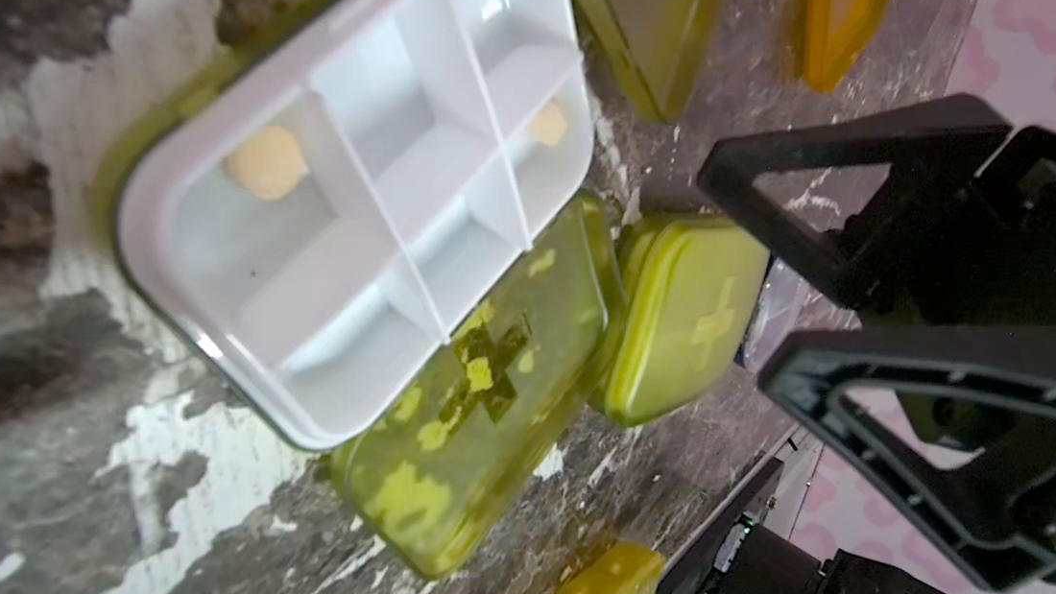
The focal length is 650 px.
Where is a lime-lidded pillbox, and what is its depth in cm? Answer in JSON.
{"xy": [434, 472], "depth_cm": 18.1}
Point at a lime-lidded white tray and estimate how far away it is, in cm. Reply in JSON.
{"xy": [319, 288], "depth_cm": 10.9}
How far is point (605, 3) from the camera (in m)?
0.161
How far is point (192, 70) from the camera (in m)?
0.097
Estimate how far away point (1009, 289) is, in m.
0.171
